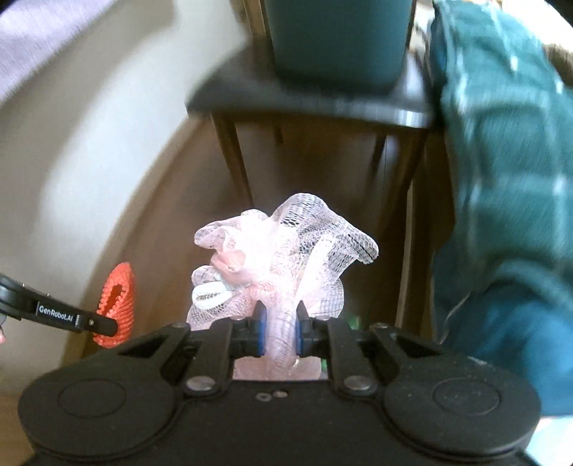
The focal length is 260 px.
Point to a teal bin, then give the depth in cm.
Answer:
(336,39), 25.9 cm

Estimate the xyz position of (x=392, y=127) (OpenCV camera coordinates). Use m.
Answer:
(0.154, -0.162, 0.321)

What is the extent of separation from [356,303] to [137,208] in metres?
0.746

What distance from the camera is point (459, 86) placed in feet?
0.776

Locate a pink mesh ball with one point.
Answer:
[279, 258]

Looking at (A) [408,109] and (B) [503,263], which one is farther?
(A) [408,109]

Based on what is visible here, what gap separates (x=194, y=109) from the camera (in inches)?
14.36

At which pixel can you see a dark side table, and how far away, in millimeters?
(322, 100), 333 millimeters

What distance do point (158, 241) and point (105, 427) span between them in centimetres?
81.5

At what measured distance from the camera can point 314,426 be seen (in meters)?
0.043

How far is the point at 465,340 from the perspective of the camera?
0.223m

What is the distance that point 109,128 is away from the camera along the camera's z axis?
597mm

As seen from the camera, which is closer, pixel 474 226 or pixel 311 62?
pixel 474 226

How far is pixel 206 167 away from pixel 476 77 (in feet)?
2.770

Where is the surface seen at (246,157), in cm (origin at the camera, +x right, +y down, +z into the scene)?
(-12.4, -30.0, 88.8)

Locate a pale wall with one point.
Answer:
(71, 161)

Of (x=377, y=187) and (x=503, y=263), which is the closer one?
(x=503, y=263)

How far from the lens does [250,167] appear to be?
0.865 metres

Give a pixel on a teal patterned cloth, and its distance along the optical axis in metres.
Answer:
(501, 179), 0.191 metres

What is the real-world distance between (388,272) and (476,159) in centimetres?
45.6

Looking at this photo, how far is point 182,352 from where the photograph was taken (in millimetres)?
75

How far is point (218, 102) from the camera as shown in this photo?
360 mm
